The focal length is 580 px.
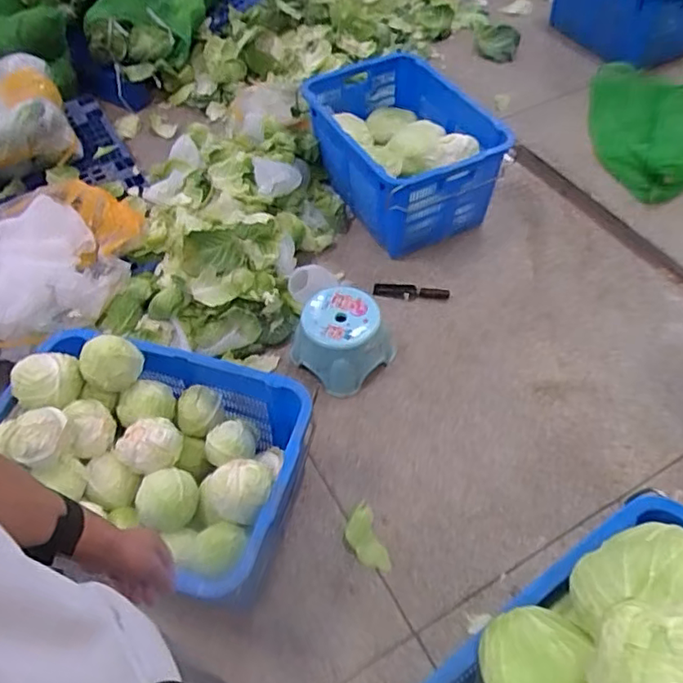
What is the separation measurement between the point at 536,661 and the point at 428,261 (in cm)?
145.2

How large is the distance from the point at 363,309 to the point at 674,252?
115.6 cm

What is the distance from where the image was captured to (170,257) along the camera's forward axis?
1770 millimetres

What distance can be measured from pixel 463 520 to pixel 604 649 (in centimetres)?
78.8

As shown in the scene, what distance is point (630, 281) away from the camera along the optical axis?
1.894m

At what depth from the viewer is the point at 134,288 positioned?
1.727 m

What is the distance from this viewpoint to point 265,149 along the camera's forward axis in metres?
2.092

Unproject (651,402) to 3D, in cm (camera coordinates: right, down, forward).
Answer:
(87.8, 17.2, 163.9)

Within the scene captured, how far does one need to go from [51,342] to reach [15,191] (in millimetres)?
989

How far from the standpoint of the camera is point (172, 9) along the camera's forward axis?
2.520 meters

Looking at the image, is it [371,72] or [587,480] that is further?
[371,72]

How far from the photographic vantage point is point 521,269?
1950 millimetres

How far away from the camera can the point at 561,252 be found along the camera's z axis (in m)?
1.987

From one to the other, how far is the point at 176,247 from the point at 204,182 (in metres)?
0.264

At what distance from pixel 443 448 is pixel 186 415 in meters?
0.662

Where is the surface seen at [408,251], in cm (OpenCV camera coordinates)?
(24.0, -32.2, 206.2)

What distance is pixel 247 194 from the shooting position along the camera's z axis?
6.206ft

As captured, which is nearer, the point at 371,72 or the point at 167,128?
the point at 371,72

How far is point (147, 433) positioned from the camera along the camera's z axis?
4.002 feet

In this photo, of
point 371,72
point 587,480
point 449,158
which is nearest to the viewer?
point 587,480

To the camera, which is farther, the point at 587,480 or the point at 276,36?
the point at 276,36

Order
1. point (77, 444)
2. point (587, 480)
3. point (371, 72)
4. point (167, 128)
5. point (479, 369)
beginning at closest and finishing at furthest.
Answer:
point (77, 444) < point (587, 480) < point (479, 369) < point (371, 72) < point (167, 128)

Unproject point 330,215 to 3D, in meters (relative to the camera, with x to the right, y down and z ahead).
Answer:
(-0.039, -0.449, 2.059)
